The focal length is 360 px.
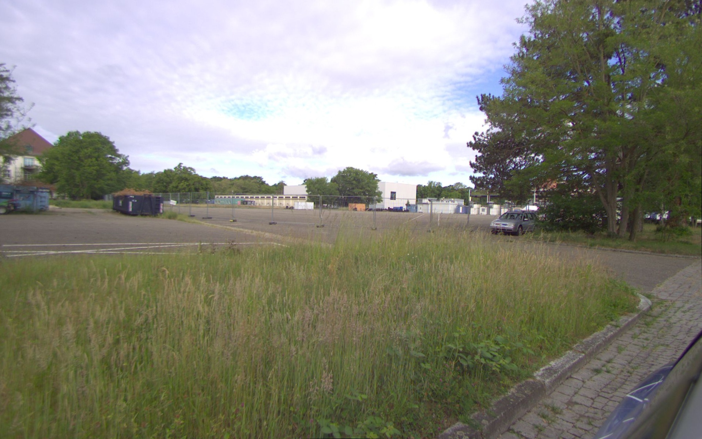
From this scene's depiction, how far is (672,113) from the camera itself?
44.4 feet

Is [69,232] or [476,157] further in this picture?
[476,157]

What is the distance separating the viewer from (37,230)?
1231cm

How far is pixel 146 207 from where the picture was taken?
28092 mm

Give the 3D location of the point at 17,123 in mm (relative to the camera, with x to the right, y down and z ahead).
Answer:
(-22015, -5892, 24262)

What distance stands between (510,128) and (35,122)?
30528mm

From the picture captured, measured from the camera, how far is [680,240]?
55.8ft

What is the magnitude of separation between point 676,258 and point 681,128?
458 centimetres

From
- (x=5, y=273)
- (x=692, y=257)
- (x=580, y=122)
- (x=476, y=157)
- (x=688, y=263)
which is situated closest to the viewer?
(x=5, y=273)

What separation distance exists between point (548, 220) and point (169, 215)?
25207 millimetres

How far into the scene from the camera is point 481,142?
27.0 metres

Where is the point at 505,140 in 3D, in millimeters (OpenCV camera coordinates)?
(11472, -5196, 26139)

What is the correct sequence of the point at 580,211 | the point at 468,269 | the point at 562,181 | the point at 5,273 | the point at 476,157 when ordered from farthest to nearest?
the point at 476,157
the point at 562,181
the point at 580,211
the point at 468,269
the point at 5,273

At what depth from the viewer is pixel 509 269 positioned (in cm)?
516

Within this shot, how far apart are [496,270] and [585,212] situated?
16.7 m

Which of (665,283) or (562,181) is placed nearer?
(665,283)

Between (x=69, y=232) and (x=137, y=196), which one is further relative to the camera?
(x=137, y=196)

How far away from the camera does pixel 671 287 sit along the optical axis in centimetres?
797

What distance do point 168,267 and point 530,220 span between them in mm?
22343

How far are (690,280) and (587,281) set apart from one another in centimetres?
523

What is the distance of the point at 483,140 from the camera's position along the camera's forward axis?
27.0 meters

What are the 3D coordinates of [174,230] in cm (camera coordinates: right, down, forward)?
(-739, 63, 1559)

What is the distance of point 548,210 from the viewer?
20043mm
